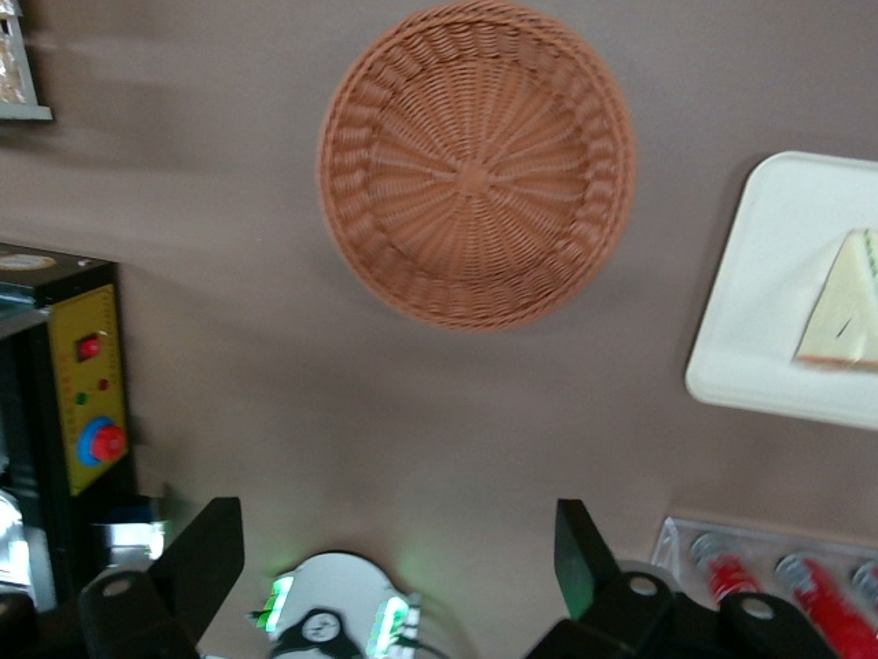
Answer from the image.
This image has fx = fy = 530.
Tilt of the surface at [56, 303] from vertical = 3 degrees
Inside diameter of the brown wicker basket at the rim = 27 cm
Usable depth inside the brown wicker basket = 5 cm
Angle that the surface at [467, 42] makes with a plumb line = 31 degrees
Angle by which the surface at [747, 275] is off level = 0 degrees
